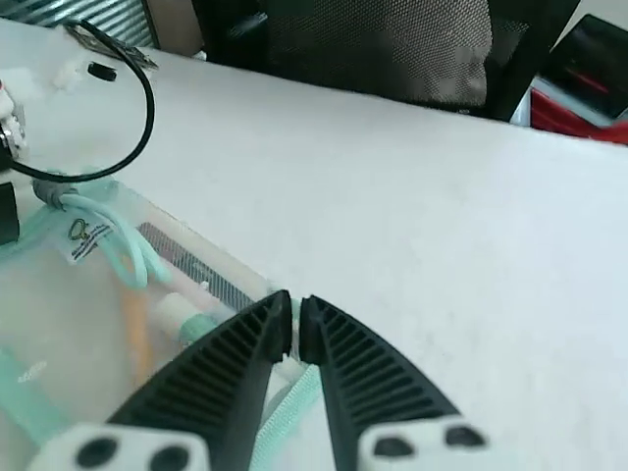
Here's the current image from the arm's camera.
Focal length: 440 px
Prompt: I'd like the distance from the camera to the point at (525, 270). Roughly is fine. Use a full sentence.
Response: The camera sees the point at (525, 270) at a depth of 297 millimeters.

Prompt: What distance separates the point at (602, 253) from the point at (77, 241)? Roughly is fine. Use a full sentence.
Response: The distance separating the point at (602, 253) and the point at (77, 241) is roughly 350 millimeters.

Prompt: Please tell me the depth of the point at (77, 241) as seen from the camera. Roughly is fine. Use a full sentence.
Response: Relative to the camera, the point at (77, 241) sits at a depth of 268 millimeters.

